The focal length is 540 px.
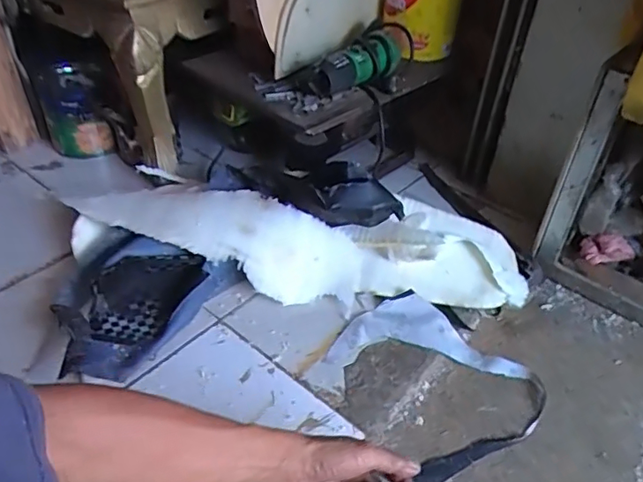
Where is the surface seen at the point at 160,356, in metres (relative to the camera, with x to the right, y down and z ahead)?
(-0.229, 0.164, 0.773)

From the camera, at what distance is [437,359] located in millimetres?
809

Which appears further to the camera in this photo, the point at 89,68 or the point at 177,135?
the point at 177,135

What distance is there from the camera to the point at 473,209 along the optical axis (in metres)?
1.162

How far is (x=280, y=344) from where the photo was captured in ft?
2.633

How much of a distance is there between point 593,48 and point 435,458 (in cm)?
73.7

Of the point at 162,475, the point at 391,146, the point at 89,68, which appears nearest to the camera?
the point at 162,475

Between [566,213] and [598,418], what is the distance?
340mm

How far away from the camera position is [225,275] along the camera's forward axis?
859 millimetres

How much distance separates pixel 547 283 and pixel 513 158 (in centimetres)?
28.9

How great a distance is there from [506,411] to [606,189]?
1.382 feet

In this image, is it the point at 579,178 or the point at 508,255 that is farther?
the point at 508,255

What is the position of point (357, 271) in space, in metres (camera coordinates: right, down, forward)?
(0.061, 0.052, 0.901)

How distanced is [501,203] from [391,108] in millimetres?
324

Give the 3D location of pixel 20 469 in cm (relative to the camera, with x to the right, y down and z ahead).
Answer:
(-15.3, 11.7, 28.1)

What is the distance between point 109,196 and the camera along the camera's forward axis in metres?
0.931

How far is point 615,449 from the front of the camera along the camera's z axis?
0.712 meters

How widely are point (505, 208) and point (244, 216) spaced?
1.949 ft

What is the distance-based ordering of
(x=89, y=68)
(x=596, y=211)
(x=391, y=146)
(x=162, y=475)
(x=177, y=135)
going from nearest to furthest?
(x=162, y=475), (x=596, y=211), (x=89, y=68), (x=177, y=135), (x=391, y=146)

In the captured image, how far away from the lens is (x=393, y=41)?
0.980 metres

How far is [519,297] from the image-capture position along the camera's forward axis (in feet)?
2.951

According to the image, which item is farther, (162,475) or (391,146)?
(391,146)

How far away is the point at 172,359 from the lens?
2.537 ft
